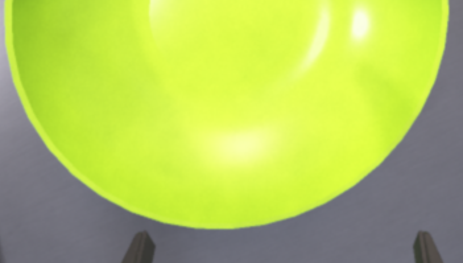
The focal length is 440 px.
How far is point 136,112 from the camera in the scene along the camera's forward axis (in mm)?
204

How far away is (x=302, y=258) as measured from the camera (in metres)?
0.277

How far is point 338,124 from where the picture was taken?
0.206 m

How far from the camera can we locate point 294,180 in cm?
20.7

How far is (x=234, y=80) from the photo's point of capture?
211mm

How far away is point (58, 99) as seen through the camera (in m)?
0.177

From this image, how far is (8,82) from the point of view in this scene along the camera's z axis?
0.667 ft

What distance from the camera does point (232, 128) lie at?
0.710 feet
